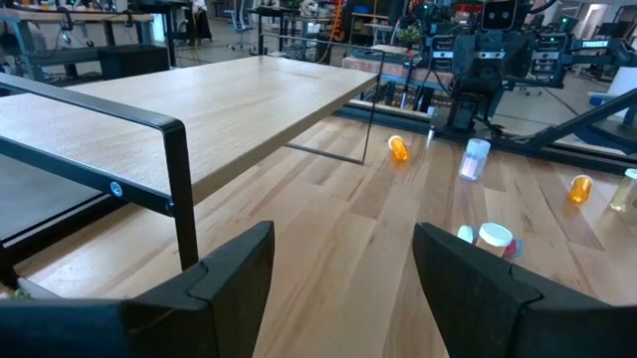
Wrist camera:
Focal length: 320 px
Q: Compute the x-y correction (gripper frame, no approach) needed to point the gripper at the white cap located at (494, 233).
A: right 14.6cm, down 8.8cm
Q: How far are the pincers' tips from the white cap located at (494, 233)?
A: 23.4cm
